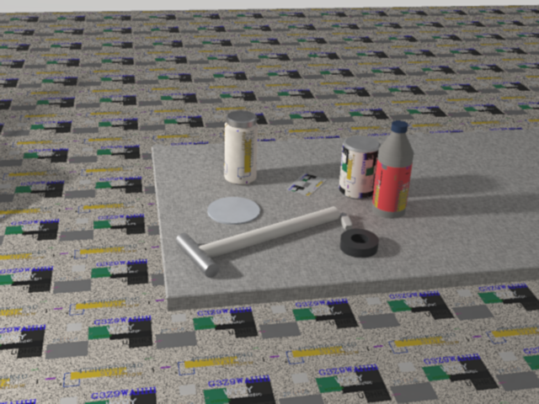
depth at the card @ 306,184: 1.51 m
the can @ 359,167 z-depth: 1.42 m
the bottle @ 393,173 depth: 1.35 m
